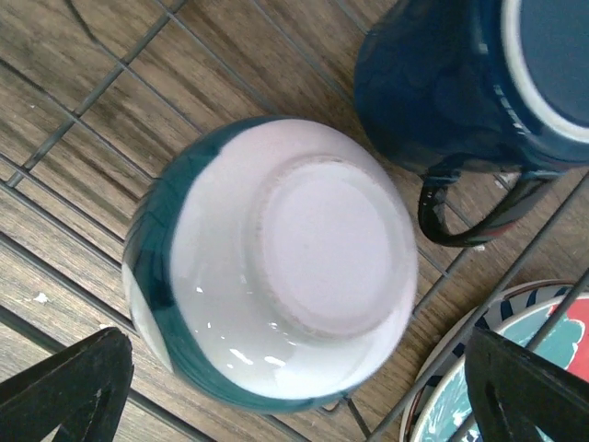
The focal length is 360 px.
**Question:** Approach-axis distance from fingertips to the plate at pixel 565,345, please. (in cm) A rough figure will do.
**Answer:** Around 11 cm forward.

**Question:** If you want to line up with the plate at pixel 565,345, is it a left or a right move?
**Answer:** Right!

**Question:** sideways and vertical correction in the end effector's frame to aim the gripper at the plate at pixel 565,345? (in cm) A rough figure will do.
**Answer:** It's 17 cm right and 10 cm down in the gripper's frame.

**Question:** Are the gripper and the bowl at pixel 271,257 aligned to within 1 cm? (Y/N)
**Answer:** N

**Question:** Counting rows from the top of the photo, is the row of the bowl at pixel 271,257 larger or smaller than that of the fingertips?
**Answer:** The row number is smaller for the bowl at pixel 271,257.

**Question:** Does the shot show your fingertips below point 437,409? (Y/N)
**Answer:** N.

